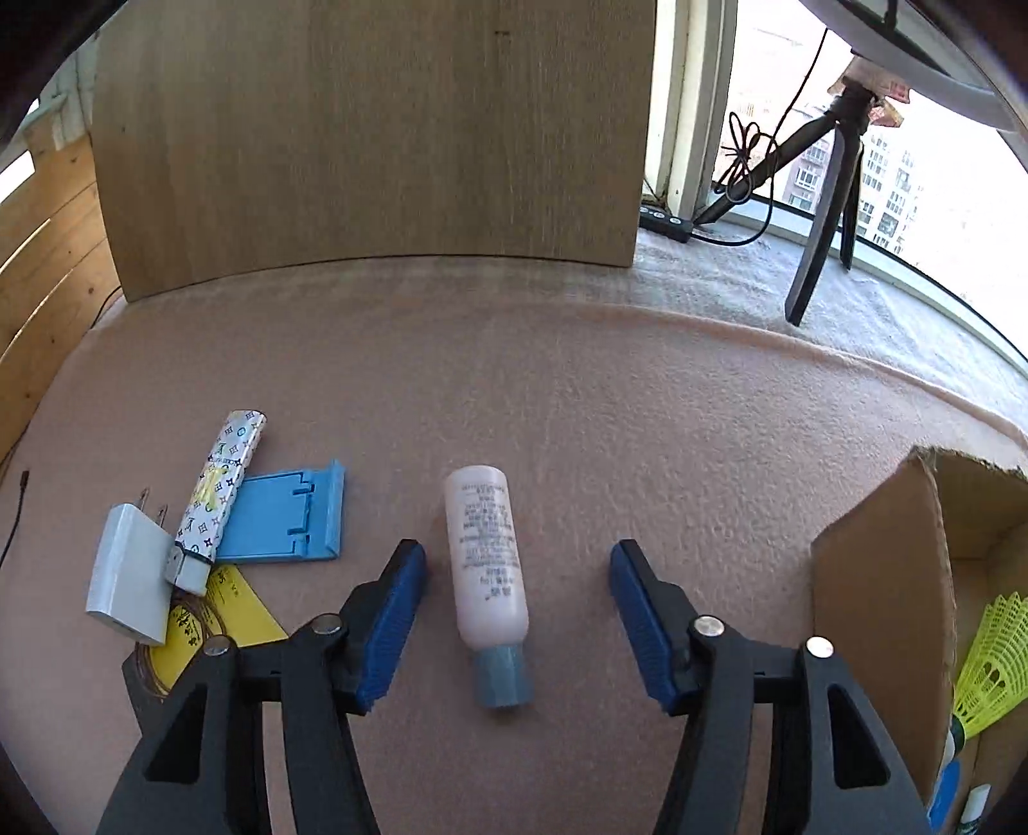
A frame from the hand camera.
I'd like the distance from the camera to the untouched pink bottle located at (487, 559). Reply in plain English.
Around 0.112 m.
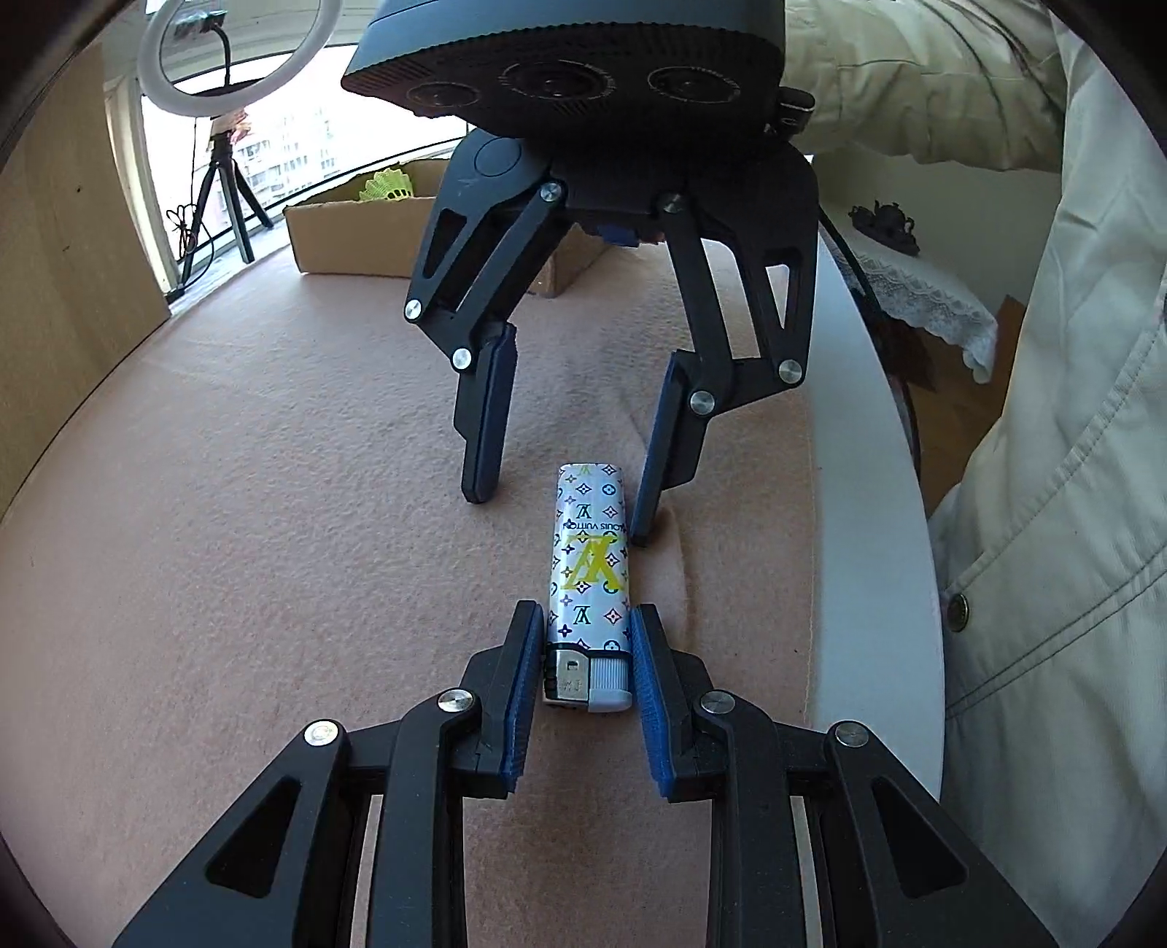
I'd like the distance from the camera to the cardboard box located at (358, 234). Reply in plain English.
Around 0.262 m.
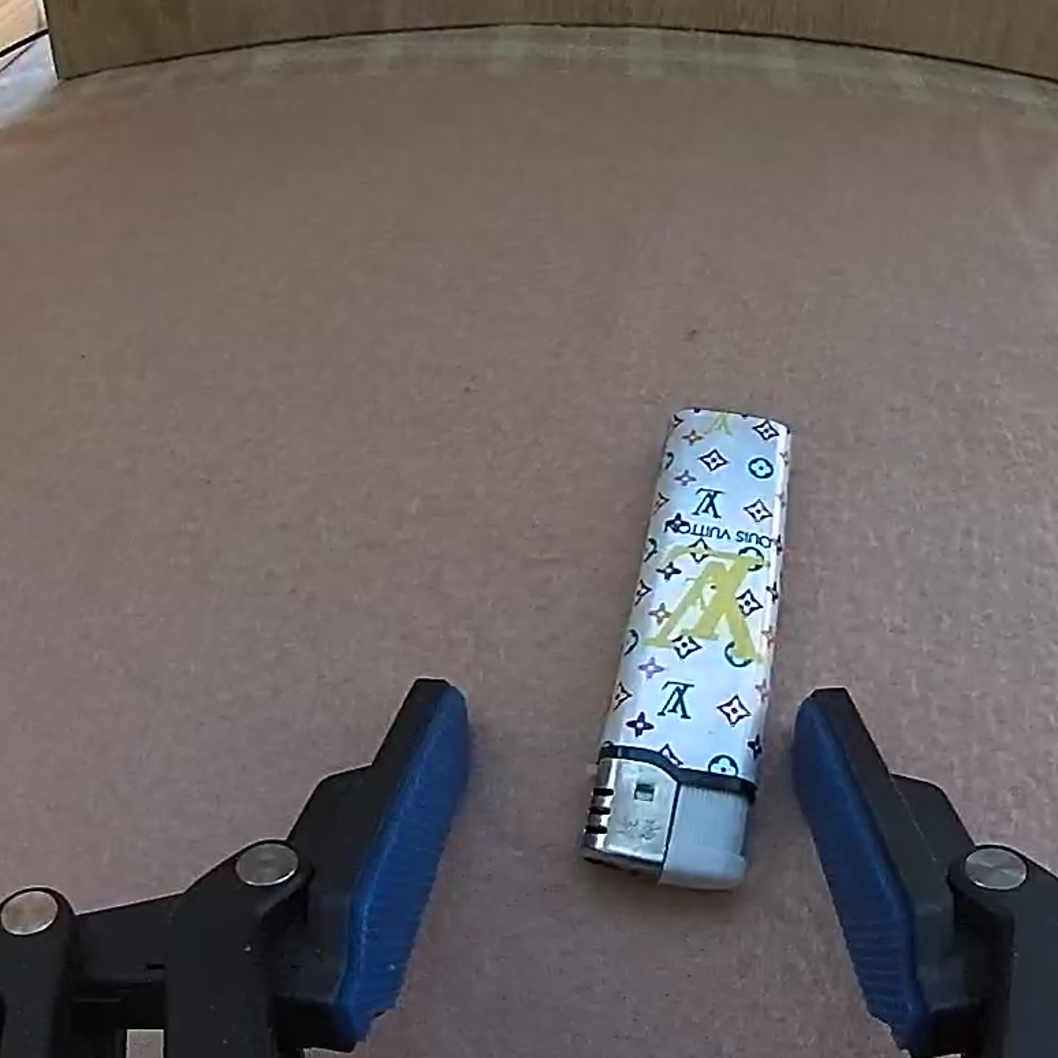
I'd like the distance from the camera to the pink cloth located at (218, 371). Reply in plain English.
Around 0.173 m.
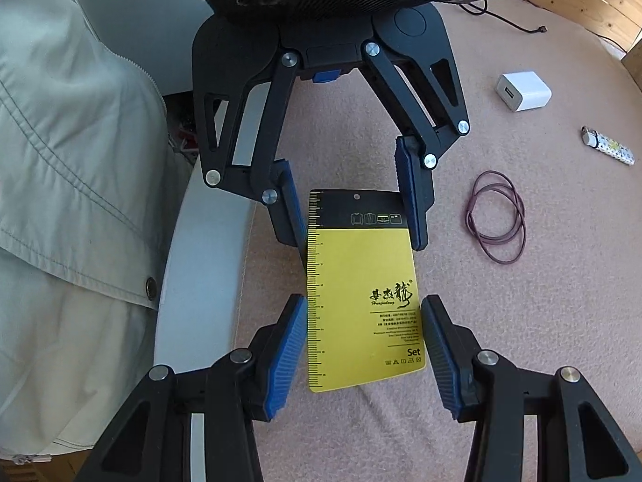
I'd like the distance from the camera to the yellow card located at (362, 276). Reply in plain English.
Around 0.126 m.
